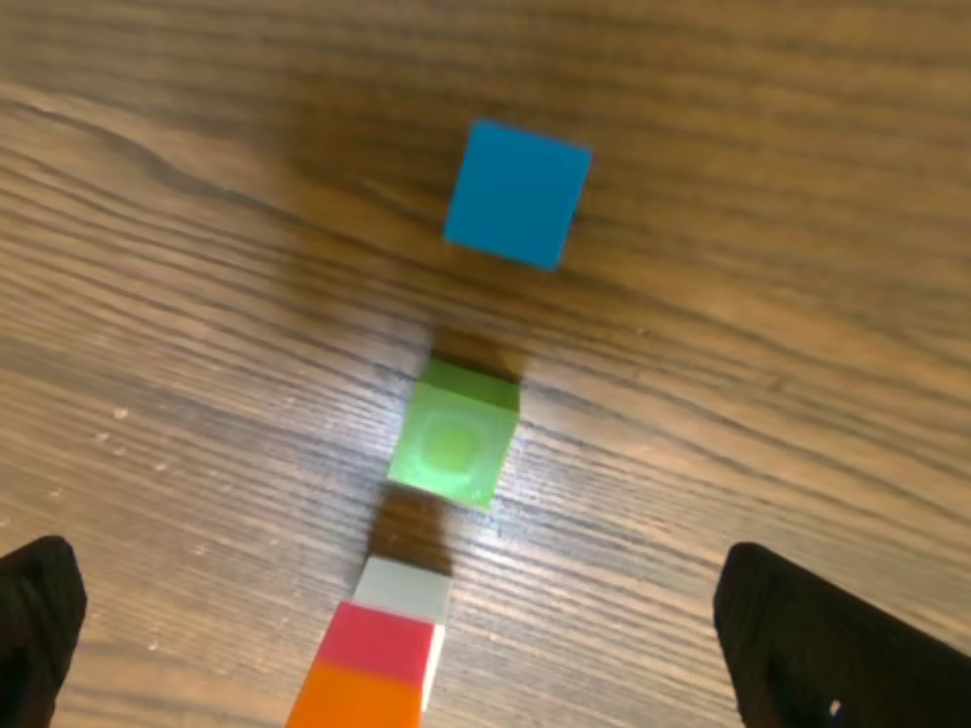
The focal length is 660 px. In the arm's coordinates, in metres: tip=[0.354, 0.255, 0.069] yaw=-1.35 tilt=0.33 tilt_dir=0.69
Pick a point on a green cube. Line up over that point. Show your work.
Green cube: at (454, 429)
Where the gripper would land: (438, 451)
Error right in the image: about 0.003 m
Error up in the image: about 0.006 m
Image right, in the arm's axes = (cos(yaw), sin(yaw)) = (cos(-1.35), sin(-1.35)) = (0.219, -0.976)
Image up, in the arm's axes = (-sin(yaw), cos(yaw)) = (0.976, 0.219)
Move = error right * image right + error up * image up = 0.003 * (0.219, -0.976) + 0.006 * (0.976, 0.219) = (0.007, -0.002) m
Target = tip + move = (0.354, 0.255) + (0.007, -0.002) = (0.361, 0.253) m
Length of the move = sqrt(0.007^2 + (-0.002)^2) = 0.007 m
Lined up to begin with (within 0.02 m)? 0.007 < 0.02, so yes
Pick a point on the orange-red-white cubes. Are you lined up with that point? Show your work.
Orange-red-white cubes: at (379, 644)
Where the gripper would land: (438, 451)
Error right in the image: about -0.011 m
Error up in the image: about -0.045 m
Image right, in the arm's axes = (cos(yaw), sin(yaw)) = (cos(-1.35), sin(-1.35)) = (0.219, -0.976)
Image up, in the arm's axes = (-sin(yaw), cos(yaw)) = (0.976, 0.219)
Move = error right * image right + error up * image up = -0.011 * (0.219, -0.976) + (-0.045) * (0.976, 0.219) = (-0.046, 0.001) m
Target = tip + move = (0.354, 0.255) + (-0.046, 0.001) = (0.308, 0.256) m
Length of the move = sqrt((-0.046)^2 + 0.001^2) = 0.046 m
Lined up (within 0.02 m)? 0.046 >= 0.02, so no
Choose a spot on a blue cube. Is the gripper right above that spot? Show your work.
Blue cube: at (516, 193)
Where the gripper would land: (438, 451)
Error right in the image: about 0.015 m
Error up in the image: about 0.060 m
Image right, in the arm's axes = (cos(yaw), sin(yaw)) = (cos(-1.35), sin(-1.35)) = (0.219, -0.976)
Image up, in the arm's axes = (-sin(yaw), cos(yaw)) = (0.976, 0.219)
Move = error right * image right + error up * image up = 0.015 * (0.219, -0.976) + 0.060 * (0.976, 0.219) = (0.062, -0.001) m
Target = tip + move = (0.354, 0.255) + (0.062, -0.001) = (0.416, 0.254) m
Length of the move = sqrt(0.062^2 + (-0.001)^2) = 0.062 m
Lined up (within 0.02 m)? 0.062 >= 0.02, so no
